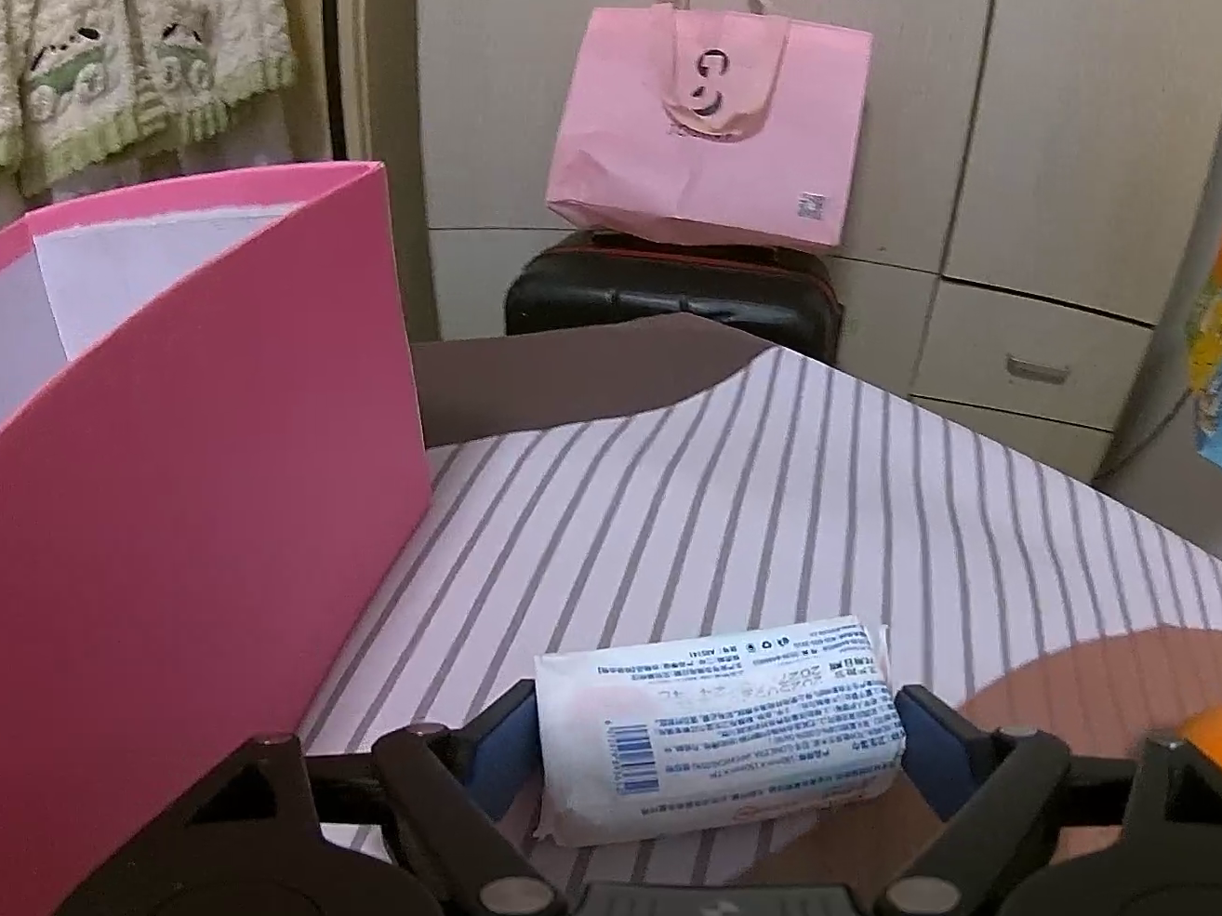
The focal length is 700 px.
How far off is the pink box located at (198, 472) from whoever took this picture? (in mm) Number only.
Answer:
101
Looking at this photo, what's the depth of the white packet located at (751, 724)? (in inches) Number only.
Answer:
5.3
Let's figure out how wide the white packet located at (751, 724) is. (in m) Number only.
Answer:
0.040
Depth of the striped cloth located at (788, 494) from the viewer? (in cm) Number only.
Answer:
23.0
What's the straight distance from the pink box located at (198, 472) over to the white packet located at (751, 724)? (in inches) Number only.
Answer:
4.7
